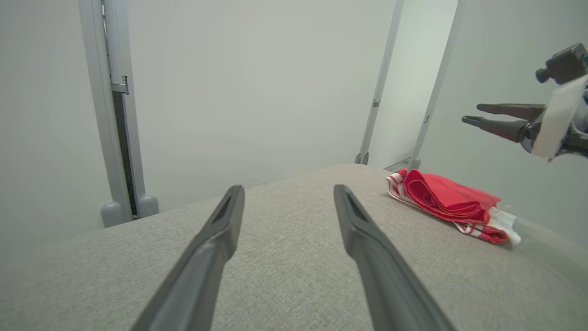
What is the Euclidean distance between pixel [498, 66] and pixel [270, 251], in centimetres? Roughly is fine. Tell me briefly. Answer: About 105 cm, straight-line.
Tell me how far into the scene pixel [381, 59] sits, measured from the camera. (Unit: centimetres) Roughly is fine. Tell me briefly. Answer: 102 cm or so.
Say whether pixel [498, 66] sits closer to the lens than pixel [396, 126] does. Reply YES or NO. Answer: YES.
